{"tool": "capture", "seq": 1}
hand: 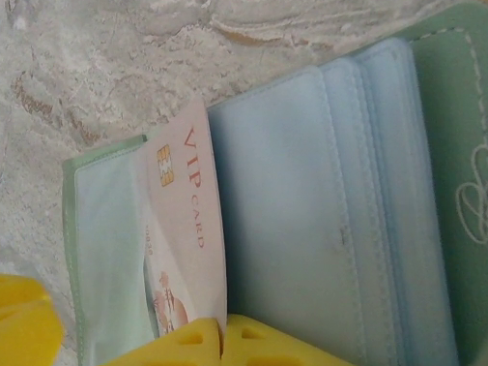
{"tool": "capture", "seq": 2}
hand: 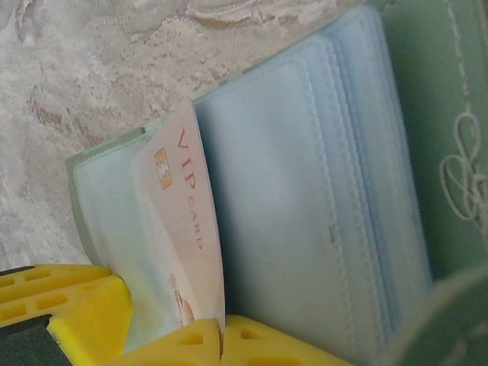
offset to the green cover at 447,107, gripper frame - 37 mm to the right / 58 mm up / 7 mm back
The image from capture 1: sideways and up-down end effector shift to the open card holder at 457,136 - 41 mm to the right / 53 mm up
